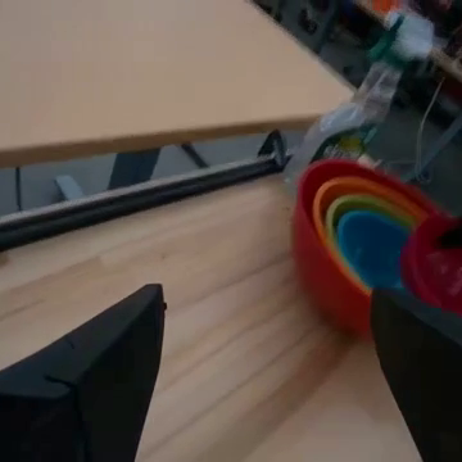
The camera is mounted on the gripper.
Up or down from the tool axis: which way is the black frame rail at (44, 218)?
down
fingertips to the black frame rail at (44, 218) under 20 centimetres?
no
